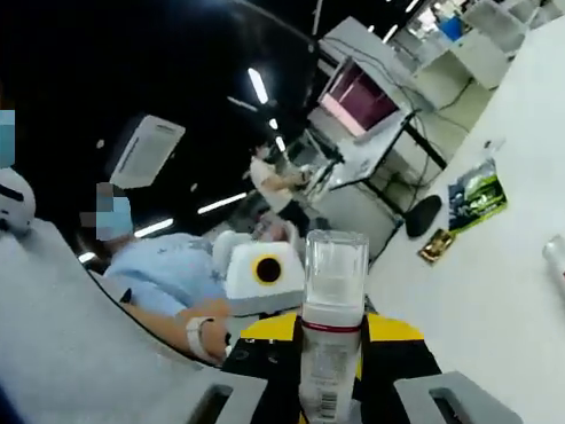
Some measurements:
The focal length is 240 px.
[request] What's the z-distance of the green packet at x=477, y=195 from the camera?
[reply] 299 mm
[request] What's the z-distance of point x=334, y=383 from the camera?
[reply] 99 mm
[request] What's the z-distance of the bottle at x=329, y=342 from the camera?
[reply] 94 mm
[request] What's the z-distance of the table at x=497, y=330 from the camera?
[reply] 146 mm
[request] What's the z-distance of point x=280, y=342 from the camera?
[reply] 80 mm
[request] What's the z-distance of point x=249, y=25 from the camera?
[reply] 528 mm
